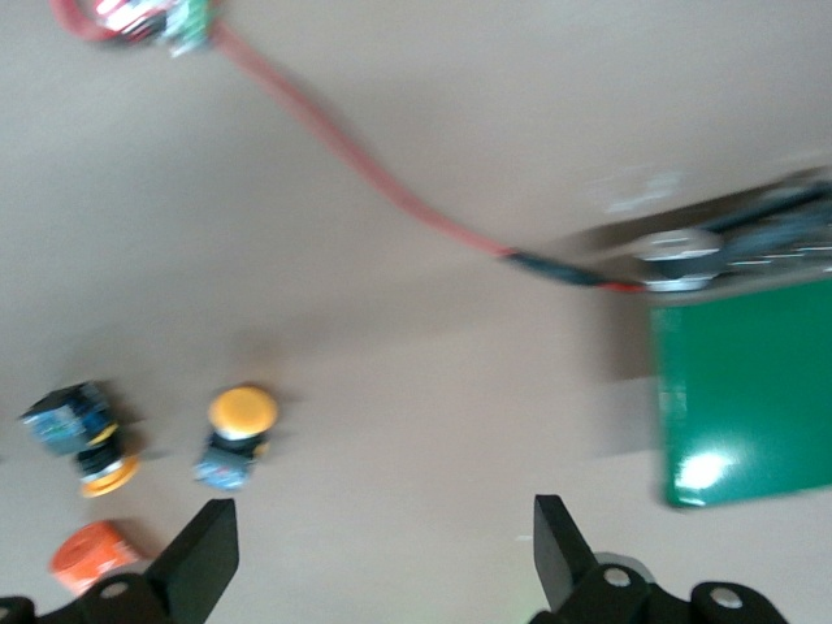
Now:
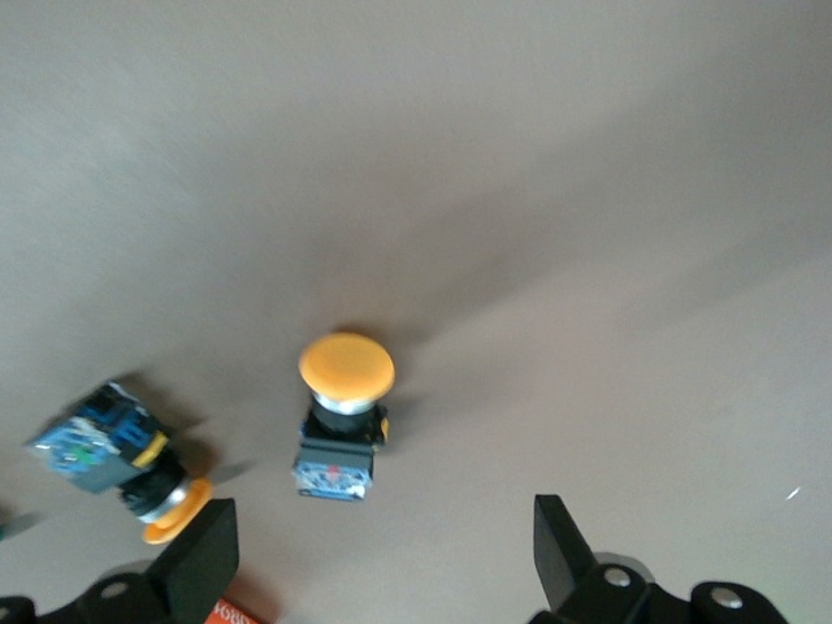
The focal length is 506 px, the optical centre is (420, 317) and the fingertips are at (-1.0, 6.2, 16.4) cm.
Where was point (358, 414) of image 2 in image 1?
[244, 439]
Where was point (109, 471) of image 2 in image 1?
[72, 443]
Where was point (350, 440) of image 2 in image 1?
[238, 453]
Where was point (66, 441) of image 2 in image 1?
[49, 419]
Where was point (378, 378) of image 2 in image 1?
[261, 422]
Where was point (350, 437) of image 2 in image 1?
[238, 452]
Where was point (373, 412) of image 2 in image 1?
[255, 439]
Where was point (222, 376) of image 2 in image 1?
[164, 395]
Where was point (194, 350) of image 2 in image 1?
[147, 377]
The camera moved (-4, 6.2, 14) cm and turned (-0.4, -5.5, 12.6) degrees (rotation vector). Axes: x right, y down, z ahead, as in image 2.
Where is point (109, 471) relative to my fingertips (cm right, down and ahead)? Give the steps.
In image 1: (72, 443)
Lens distortion: small
With the camera's turn undone = (72, 443) rotated by (0.4, 5.5, -12.6) degrees = (172, 496)
Shift in x = 172 - 109 = 63 px
Pixels from centre = 172 - 420 = -248 px
Depth = (focal length * move right - pixels from centre * move ahead) / shift = (506 * (-4) - (-248) * 14) / 63 = (-2024 - (-3472)) / 63 = 1448 / 63 = 23.0 cm
Right of the camera ~ -14.3 cm
Down from the camera ~ 7.1 cm
From the fingertips = (right, down, depth) - fingertips = (-14.3, 7.1, 23.0) - (-1.0, 6.2, 16.4) = (-13.3, 0.9, 6.6) cm
Between the fingers? no
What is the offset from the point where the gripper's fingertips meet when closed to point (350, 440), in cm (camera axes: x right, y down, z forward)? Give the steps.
In image 1: (238, 453)
Lens distortion: small, but there's too little parallax to triangulate reliably
Depth ~ 22.3 cm
Right of the camera = (x - centre x) * depth / focal length = (350 - 420) * 22.3 / 506 = -3.1 cm
Down from the camera = (y - centre y) * depth / focal length = (440 - 317) * 22.3 / 506 = 5.4 cm
From the fingertips = (right, down, depth) - fingertips = (-3.1, 5.4, 22.3) - (-1.0, 6.2, 16.4) = (-2.1, -0.8, 5.9) cm
Between the fingers? no
